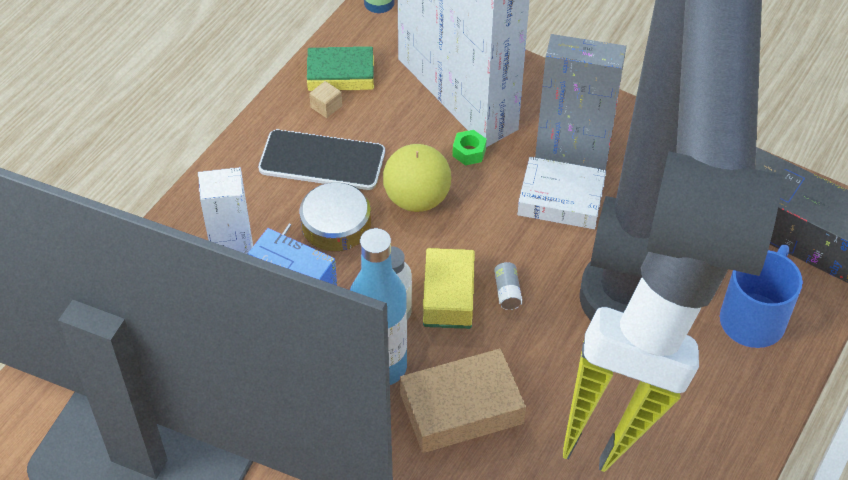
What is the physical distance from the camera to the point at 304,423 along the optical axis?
1.270 m

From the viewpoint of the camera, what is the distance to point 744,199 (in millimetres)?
1018

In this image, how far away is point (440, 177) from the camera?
1638 millimetres

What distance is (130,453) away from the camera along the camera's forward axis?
56.14 inches

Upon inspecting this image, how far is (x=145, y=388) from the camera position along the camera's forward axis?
4.423 ft

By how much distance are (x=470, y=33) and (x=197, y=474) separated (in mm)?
602

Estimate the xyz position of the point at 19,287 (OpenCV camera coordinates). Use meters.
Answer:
(-0.381, 0.045, 1.294)

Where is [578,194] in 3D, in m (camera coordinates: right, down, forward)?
(0.188, -0.055, 1.667)

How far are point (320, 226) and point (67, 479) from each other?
0.410m

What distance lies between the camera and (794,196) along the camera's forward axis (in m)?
1.611

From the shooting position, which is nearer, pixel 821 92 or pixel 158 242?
pixel 158 242

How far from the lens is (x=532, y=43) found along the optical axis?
2811 millimetres

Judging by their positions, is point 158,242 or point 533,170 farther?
point 533,170

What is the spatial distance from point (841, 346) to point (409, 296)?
49.7 cm

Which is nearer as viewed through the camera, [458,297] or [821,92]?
[458,297]

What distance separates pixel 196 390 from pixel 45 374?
0.696 ft

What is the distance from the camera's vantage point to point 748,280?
1.587 m
